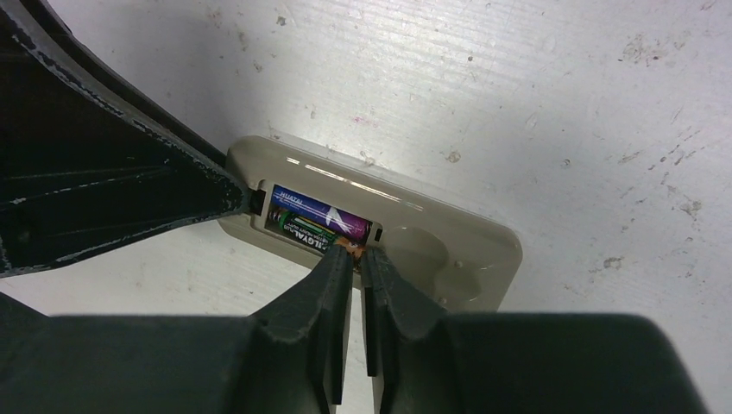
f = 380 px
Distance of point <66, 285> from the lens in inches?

9.3 inches.

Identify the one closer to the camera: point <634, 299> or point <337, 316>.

Point <337, 316>.

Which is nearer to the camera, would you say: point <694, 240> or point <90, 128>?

Point <90, 128>.

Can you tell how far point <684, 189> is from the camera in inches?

5.5 inches.

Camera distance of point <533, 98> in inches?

5.7 inches.

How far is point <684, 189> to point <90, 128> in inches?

8.2 inches.

